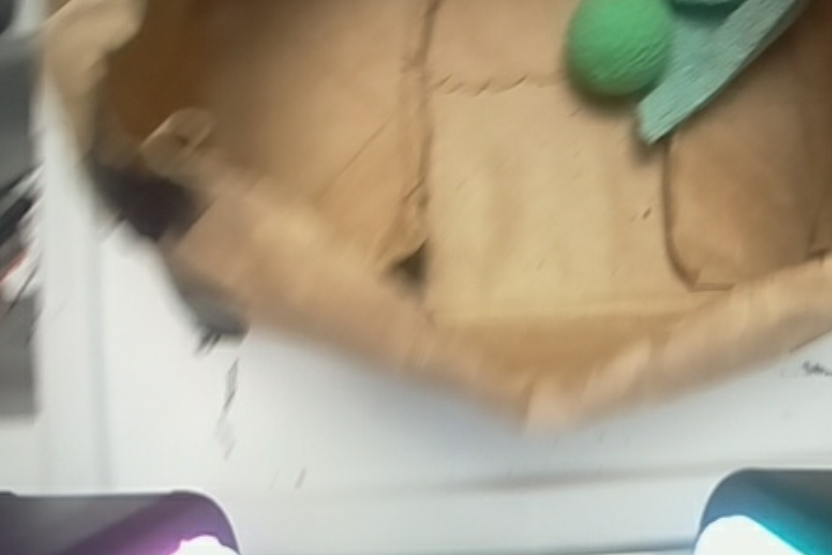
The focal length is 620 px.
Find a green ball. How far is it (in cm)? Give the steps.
Location: (617, 41)
Edge pixels: (568, 34), (668, 44)
Size in pixels = √((668 − 568)² + (44 − 34)²) = 100 px
Actual size ≈ 3.8 cm
Distance = focal length × actual size / size in pixels = 620 × 3.8 / 100 = 23.6 cm
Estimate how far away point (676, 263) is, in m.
0.248
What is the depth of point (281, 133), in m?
0.258
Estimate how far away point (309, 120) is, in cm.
25.9
